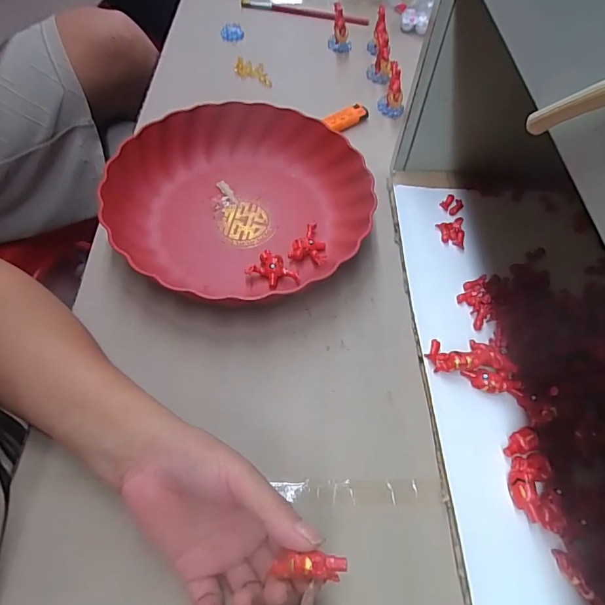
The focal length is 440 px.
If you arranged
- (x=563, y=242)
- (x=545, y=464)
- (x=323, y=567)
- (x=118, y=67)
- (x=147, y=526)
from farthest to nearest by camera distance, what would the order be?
(x=118, y=67) > (x=563, y=242) > (x=545, y=464) > (x=147, y=526) > (x=323, y=567)

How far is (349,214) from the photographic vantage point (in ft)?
1.450

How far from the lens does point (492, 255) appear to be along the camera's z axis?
1.357 ft

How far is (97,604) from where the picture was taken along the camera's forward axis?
0.927 ft

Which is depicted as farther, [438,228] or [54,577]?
[438,228]

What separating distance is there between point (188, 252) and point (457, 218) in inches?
10.43

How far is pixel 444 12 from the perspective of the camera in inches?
13.39

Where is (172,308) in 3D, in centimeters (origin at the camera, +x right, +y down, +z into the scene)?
(-11.5, 0.5, 39.1)

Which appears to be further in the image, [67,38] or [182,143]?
[67,38]

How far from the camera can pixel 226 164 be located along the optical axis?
489 millimetres

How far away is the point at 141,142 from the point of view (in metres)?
0.446

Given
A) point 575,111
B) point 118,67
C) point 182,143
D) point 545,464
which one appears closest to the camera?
point 575,111

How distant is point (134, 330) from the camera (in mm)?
382

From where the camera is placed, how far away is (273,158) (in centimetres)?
48.8

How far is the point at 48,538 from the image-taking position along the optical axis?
0.298 m

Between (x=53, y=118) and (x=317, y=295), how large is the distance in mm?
450

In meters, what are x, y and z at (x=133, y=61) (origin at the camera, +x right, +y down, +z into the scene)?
(-0.222, -0.317, 0.580)

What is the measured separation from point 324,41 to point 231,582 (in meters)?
0.671

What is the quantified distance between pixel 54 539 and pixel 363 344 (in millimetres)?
267

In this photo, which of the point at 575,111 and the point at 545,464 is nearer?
the point at 575,111

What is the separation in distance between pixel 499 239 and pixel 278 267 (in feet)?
0.708

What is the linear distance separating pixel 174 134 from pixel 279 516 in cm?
39.4

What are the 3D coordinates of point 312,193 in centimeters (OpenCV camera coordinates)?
(1.1, -11.6, 47.0)
